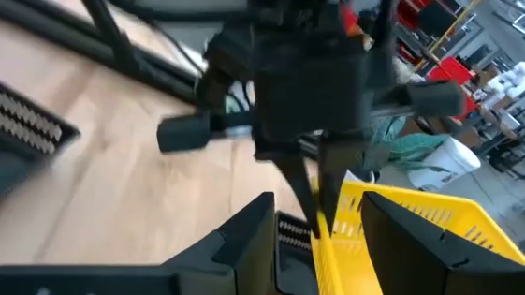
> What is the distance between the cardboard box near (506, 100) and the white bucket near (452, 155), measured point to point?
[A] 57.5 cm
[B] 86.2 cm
[B]
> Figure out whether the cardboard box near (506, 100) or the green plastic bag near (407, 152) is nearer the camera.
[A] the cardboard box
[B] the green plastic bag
[B]
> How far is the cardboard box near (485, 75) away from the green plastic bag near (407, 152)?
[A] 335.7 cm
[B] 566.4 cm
[A]
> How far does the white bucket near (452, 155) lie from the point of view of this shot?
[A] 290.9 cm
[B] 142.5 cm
[A]
